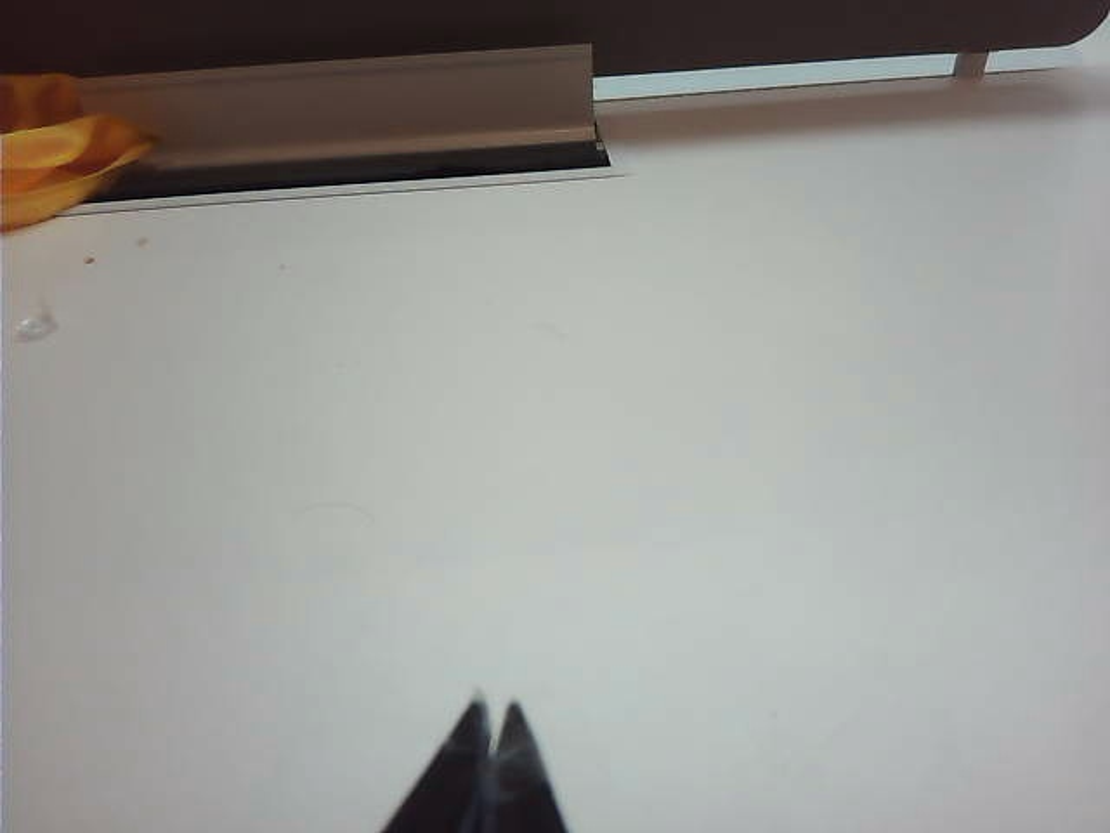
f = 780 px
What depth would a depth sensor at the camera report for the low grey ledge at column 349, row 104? approx. 57.3 cm
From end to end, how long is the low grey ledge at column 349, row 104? approx. 32.0 cm
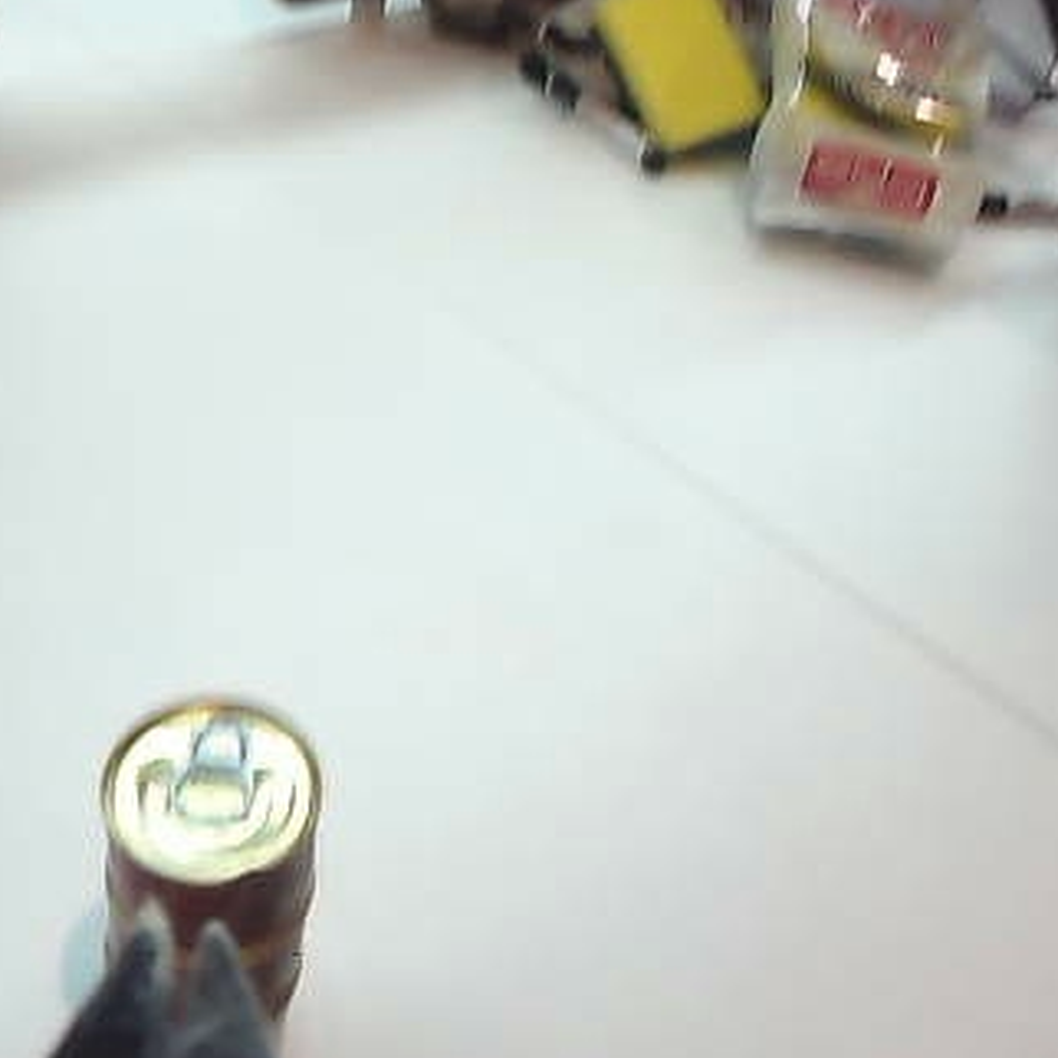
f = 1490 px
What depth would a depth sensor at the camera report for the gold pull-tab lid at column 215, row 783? approx. 36.6 cm
